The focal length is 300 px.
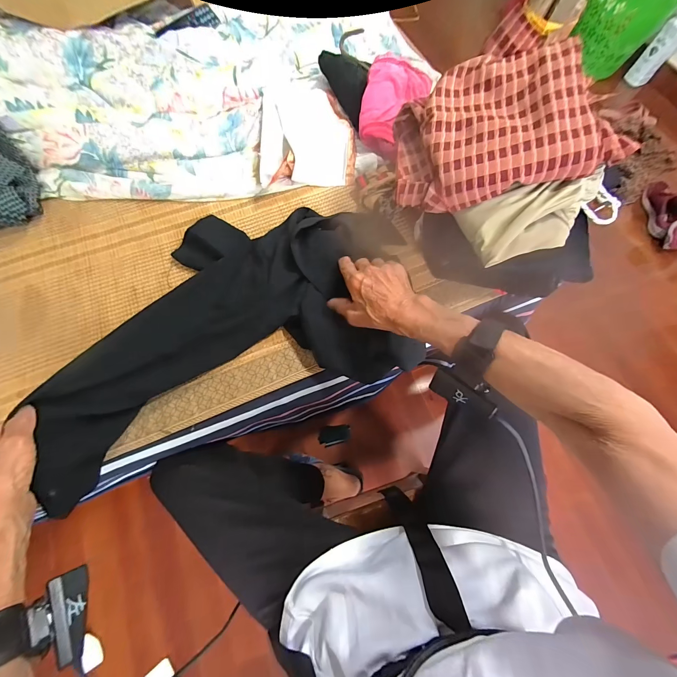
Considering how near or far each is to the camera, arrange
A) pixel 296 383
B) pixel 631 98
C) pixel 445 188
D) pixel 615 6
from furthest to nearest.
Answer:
1. pixel 631 98
2. pixel 615 6
3. pixel 296 383
4. pixel 445 188

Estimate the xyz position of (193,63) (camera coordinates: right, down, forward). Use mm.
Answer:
(-275, -522, 565)

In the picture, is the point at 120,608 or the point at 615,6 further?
the point at 615,6

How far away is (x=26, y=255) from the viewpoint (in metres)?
0.512

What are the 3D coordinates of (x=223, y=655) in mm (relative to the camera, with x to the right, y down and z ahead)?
(-261, 719, 673)

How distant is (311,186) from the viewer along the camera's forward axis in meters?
0.557

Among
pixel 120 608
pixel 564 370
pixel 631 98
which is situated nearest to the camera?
pixel 564 370

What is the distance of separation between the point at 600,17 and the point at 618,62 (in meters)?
0.252

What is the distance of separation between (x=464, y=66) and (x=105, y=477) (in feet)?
2.246

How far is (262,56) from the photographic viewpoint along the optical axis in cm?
60.6

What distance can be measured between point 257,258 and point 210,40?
484mm

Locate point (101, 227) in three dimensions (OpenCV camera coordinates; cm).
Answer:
(-42.4, -19.9, 53.2)

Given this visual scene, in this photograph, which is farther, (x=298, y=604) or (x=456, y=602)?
(x=298, y=604)

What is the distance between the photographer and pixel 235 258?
0.470 meters

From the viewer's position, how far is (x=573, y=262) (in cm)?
40.7

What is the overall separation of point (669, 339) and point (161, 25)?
5.316ft

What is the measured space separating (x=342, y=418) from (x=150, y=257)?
1.927 feet

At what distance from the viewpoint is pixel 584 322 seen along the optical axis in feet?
3.583

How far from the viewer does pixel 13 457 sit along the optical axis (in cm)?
28.5

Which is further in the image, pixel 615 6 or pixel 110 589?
pixel 615 6

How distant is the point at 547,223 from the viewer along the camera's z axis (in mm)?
366

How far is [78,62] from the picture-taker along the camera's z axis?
0.546 metres

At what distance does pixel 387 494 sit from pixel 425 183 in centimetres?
49.3
